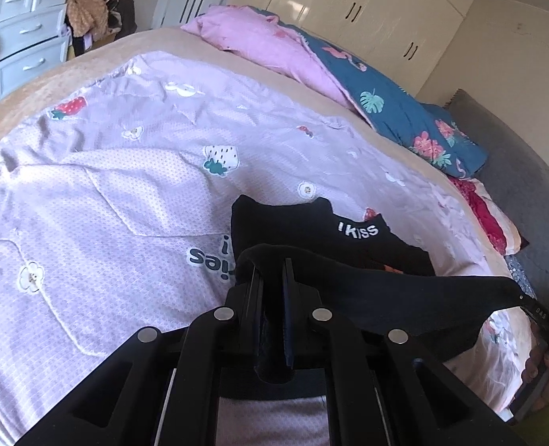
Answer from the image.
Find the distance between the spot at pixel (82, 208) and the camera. 20.3 centimeters
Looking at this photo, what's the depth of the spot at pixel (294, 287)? 9.4 centimeters
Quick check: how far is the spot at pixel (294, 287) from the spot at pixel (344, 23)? 276.3 centimeters
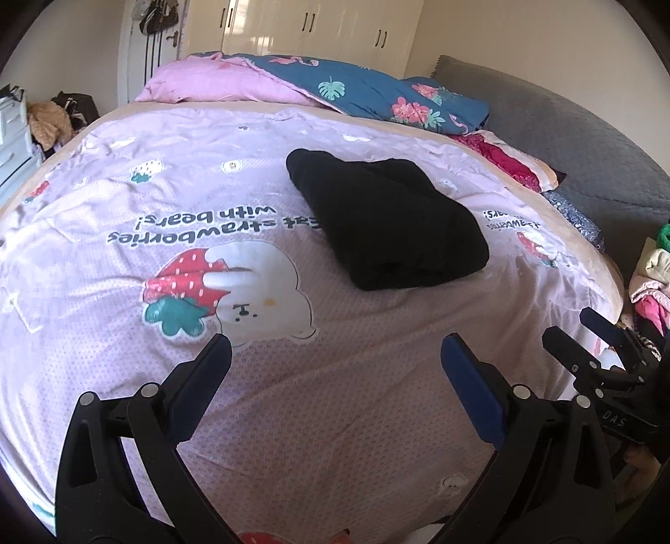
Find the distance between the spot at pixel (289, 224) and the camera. 30.2 centimeters
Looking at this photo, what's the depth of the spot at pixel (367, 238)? 23.4 centimeters
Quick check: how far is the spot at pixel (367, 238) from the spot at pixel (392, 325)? 8.1 centimeters
